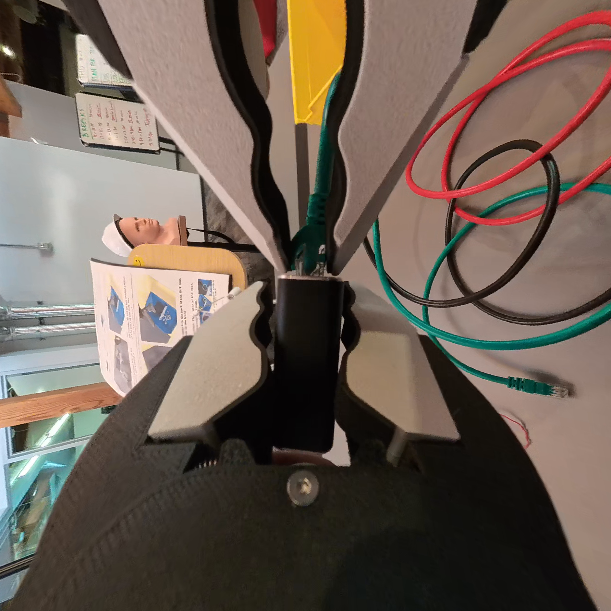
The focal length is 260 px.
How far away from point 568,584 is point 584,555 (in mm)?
305

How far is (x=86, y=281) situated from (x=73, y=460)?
3.313 m

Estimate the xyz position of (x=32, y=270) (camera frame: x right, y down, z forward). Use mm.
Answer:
(-3538, -451, 3389)

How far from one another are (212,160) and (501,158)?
0.297 m

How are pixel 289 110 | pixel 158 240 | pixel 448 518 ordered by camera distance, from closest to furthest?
pixel 448 518 < pixel 289 110 < pixel 158 240

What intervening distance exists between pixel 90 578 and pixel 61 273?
4.802 m

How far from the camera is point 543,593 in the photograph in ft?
0.126

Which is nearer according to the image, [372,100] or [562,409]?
[372,100]

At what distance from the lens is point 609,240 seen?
0.194 m

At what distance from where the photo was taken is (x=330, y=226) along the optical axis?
0.076 m

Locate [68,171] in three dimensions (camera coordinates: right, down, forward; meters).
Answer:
(-3.241, -1.842, 3.585)

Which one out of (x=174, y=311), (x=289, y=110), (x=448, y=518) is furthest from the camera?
(x=289, y=110)

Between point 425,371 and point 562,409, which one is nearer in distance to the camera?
point 425,371

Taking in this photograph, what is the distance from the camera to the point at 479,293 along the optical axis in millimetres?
237

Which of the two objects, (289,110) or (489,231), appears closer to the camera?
(489,231)

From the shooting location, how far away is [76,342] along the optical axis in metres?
3.528

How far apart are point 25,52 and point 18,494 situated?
23.770ft

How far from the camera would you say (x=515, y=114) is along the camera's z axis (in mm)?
237

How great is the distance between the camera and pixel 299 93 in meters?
0.363

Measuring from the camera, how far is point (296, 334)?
0.083 m

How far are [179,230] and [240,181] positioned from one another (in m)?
1.705

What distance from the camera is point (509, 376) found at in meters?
0.236

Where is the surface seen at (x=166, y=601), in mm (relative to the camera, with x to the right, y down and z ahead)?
(-20, 42, 37)
